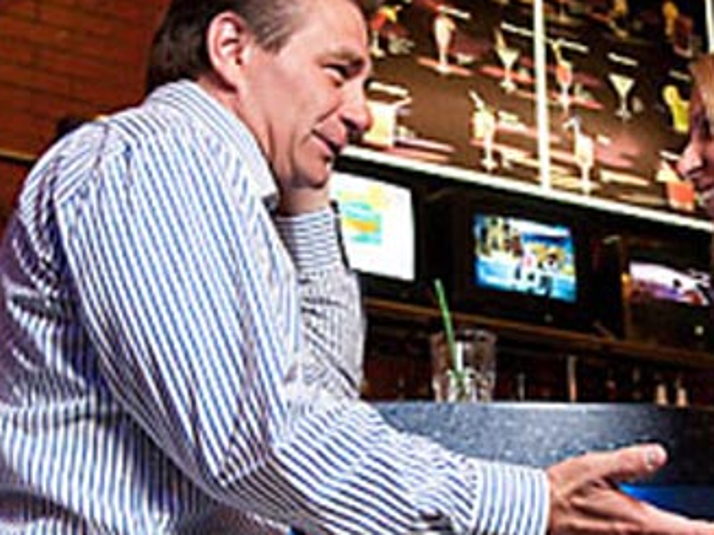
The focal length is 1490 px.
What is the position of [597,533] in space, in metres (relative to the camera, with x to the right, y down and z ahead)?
(0.18, 0.20, 1.08)

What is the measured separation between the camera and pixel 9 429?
1149 millimetres

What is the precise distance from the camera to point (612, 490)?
1085 millimetres

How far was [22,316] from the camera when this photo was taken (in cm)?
119

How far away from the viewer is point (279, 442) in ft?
3.41

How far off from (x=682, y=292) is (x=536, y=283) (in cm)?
61

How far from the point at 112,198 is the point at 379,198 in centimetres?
328

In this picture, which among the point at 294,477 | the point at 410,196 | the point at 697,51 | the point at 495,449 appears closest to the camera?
the point at 294,477

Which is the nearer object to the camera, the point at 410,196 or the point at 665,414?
the point at 665,414

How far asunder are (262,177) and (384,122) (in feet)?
10.9

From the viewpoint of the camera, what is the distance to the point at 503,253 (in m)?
4.55

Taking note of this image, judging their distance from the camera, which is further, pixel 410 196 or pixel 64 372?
pixel 410 196

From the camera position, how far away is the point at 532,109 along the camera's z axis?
4.96 meters

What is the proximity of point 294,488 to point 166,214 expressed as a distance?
0.23 metres

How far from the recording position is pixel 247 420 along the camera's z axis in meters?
1.04

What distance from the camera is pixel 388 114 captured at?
4.59 m

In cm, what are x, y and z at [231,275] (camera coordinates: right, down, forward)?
(-9, 1, 110)

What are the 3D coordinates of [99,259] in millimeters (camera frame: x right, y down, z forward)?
(-189, -5, 1108)

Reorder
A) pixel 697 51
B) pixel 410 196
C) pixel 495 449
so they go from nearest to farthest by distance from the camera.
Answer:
pixel 495 449, pixel 410 196, pixel 697 51

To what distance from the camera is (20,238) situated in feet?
3.95

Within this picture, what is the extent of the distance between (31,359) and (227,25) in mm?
447

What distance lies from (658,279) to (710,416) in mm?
3198

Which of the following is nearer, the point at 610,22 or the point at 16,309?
the point at 16,309
